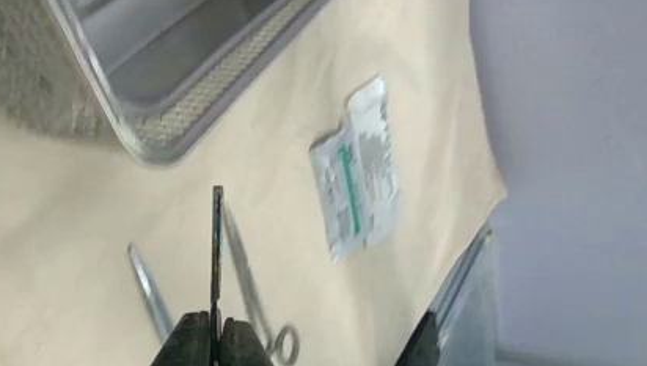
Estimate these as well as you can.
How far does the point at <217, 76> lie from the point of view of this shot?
Approx. 10.6 inches.
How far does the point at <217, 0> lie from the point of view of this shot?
Approx. 13.4 inches.
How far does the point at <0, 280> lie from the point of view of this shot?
Approx. 9.7 inches.
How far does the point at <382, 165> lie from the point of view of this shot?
Approx. 21.7 inches.
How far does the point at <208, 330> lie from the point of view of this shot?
Approx. 5.0 inches.
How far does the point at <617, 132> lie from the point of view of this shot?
Approx. 29.7 inches.
